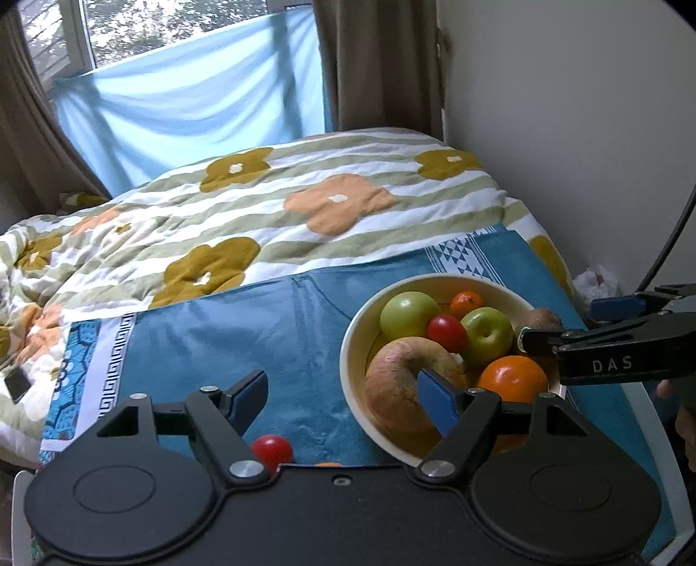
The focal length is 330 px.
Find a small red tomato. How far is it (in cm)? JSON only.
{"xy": [446, 331], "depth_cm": 24.7}
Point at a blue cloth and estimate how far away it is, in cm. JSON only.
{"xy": [230, 89], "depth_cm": 118.6}
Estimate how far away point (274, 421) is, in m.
0.270
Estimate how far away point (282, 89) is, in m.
1.256
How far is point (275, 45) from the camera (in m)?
1.087
